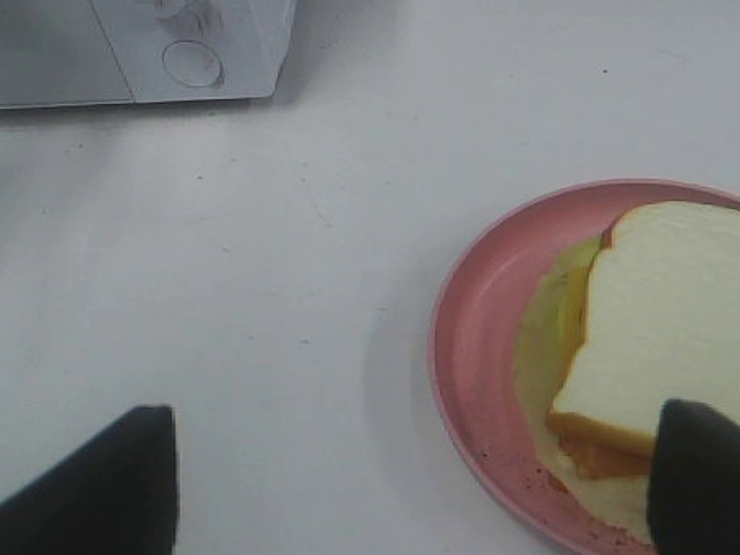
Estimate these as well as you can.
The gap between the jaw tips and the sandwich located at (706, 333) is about 26.0cm.
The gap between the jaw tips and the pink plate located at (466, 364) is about 28.1cm.
